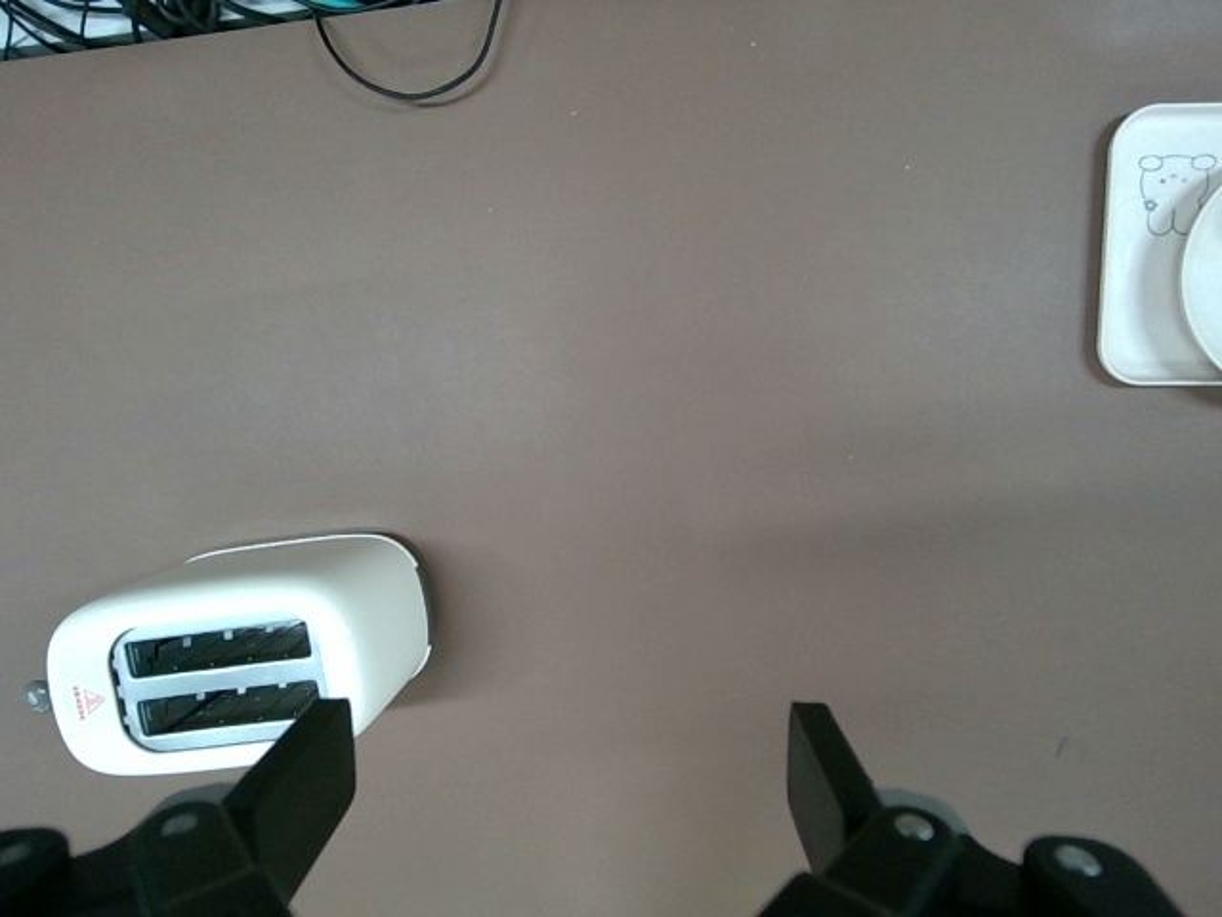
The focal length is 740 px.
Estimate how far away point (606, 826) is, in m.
0.65
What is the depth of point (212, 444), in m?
0.63
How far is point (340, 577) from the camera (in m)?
0.52
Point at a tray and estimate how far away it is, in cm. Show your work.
Pixel: (1142, 289)
Endpoints: (1159, 106), (1159, 384)
Size in the image = 384 - 106 = 278 px
Physical size ≈ 22.2 cm
Distance = focal length * physical size / size in the image = 740 * 22.2 / 278 = 59.1 cm
